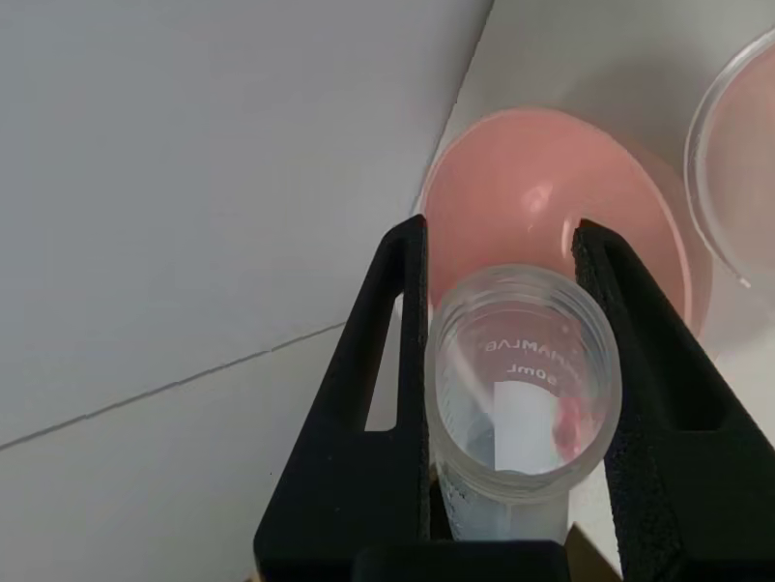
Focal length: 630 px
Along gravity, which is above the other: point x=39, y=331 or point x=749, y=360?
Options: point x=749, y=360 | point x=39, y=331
point x=39, y=331
